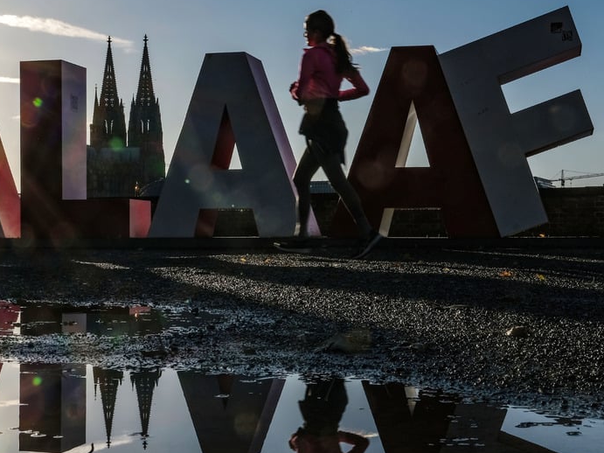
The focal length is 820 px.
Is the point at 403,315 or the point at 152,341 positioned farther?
the point at 403,315

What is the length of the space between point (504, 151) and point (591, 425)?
11334 mm

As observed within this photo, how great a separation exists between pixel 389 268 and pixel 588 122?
589 cm

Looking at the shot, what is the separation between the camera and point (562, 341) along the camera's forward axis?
12.5ft

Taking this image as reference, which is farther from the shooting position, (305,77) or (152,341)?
(305,77)

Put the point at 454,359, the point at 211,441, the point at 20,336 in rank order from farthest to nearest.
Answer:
the point at 20,336 > the point at 454,359 > the point at 211,441

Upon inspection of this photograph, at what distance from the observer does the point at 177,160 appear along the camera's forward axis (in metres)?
14.5

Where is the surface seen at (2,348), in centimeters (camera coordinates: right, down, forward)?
(-140, 57, 375)

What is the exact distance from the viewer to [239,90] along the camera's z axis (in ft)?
47.4

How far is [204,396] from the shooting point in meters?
2.72

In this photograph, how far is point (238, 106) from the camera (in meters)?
14.4

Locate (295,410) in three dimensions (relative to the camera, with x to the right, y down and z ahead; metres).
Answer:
(-0.02, 0.57, 2.53)

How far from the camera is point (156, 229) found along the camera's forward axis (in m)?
14.8

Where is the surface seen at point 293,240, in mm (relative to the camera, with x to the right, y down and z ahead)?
(-81, 131, 7447)

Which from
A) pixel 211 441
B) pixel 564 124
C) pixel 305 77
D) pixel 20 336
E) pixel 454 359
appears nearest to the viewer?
pixel 211 441

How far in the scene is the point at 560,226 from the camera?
62.6 ft

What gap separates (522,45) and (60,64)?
825 centimetres

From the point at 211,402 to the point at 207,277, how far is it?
513cm

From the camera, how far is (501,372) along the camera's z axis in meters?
3.12

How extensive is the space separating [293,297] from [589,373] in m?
2.99

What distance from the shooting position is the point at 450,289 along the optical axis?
6349 mm

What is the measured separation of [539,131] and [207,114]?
18.6 ft

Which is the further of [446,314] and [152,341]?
[446,314]
